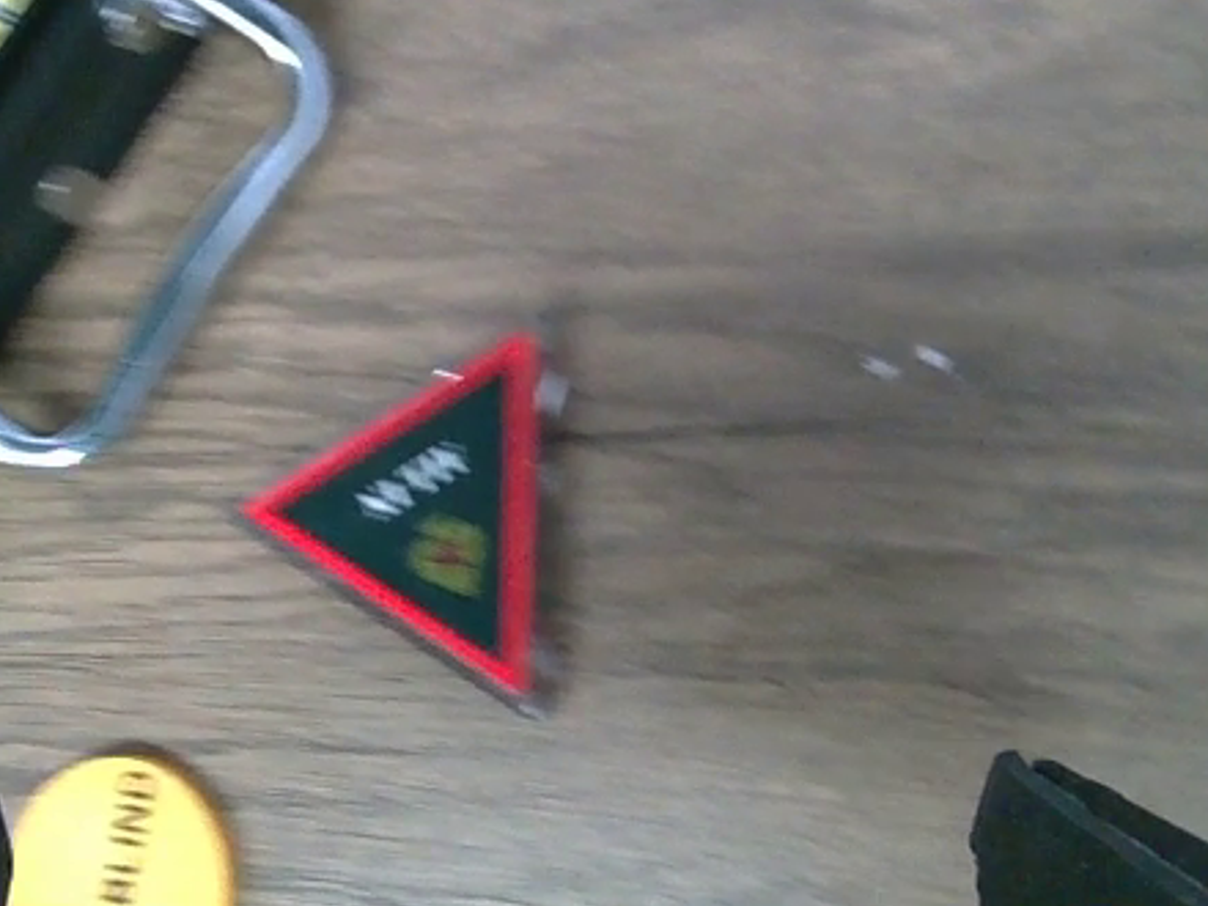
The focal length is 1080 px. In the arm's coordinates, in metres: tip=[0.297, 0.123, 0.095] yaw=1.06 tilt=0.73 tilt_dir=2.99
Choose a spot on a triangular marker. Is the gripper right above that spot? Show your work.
Triangular marker: at (415, 517)
Where the gripper would land: (643, 773)
Error right in the picture ≈ -0.036 m
Error up in the picture ≈ 0.042 m
Picture right, in the arm's axes = (cos(yaw), sin(yaw)) = (cos(1.06), sin(1.06)) = (0.489, 0.872)
Picture up, in the arm's axes = (-sin(yaw), cos(yaw)) = (-0.872, 0.489)
Move = error right × picture right + error up × picture up = -0.036 × (0.489, 0.872) + 0.042 × (-0.872, 0.489) = (-0.054, -0.011) m
Target = tip + move = (0.297, 0.123) + (-0.054, -0.011) = (0.243, 0.112) m
Length of the move = √((-0.054)² + (-0.011)²) = 0.055 m
Lined up (within 0.02 m)? 0.055 ≥ 0.02, so no
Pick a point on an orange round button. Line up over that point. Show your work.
Orange round button: at (124, 874)
Where the gripper would land: (643, 773)
Error right in the picture ≈ -0.094 m
Error up in the picture ≈ -0.020 m
Picture right, in the arm's axes = (cos(yaw), sin(yaw)) = (cos(1.06), sin(1.06)) = (0.489, 0.872)
Picture up, in the arm's axes = (-sin(yaw), cos(yaw)) = (-0.872, 0.489)
Move = error right × picture right + error up × picture up = -0.094 × (0.489, 0.872) + (-0.020) × (-0.872, 0.489) = (-0.029, -0.092) m
Target = tip + move = (0.297, 0.123) + (-0.029, -0.092) = (0.268, 0.031) m
Length of the move = √((-0.029)² + (-0.092)²) = 0.096 m
Lined up before the move (within 0.02 m)? 0.096 ≥ 0.02, so no
